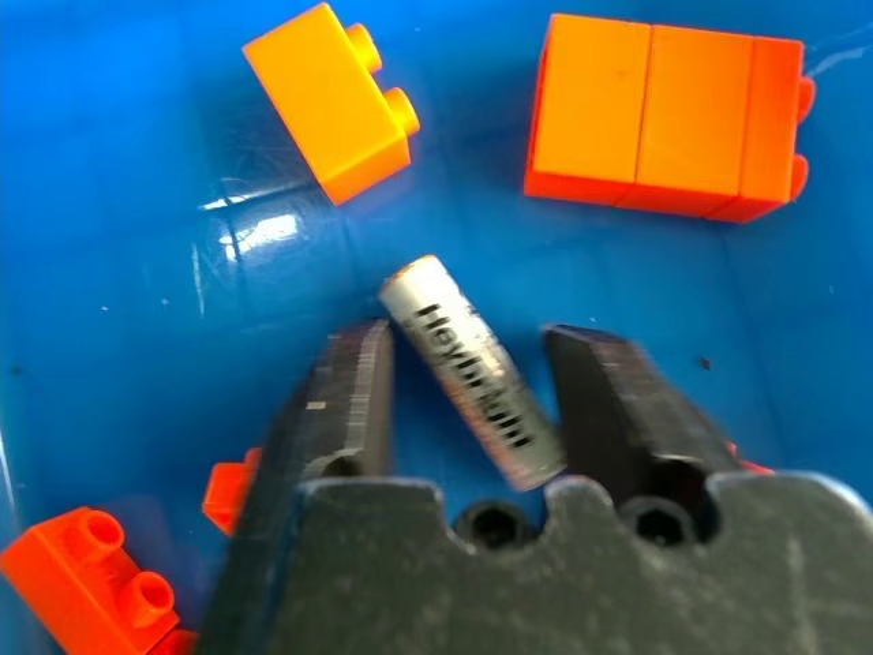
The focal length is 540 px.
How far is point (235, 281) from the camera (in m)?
0.111
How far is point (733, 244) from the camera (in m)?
0.107
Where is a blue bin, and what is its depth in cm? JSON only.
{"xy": [180, 273], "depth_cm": 11.1}
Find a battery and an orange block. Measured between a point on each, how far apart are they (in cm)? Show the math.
Battery: pixel (478, 374), depth: about 9.8 cm
Orange block: pixel (314, 64), depth: about 9.4 cm
Offset in the image plane: about 6.2 cm
Depth offset = 9.8 - 9.4 = 0.4 cm
Straight-line distance = sqrt(offset in the image plane^2 + depth offset^2) = sqrt(6.2^2 + 0.4^2) = 6.2 cm
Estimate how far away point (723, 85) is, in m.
0.092
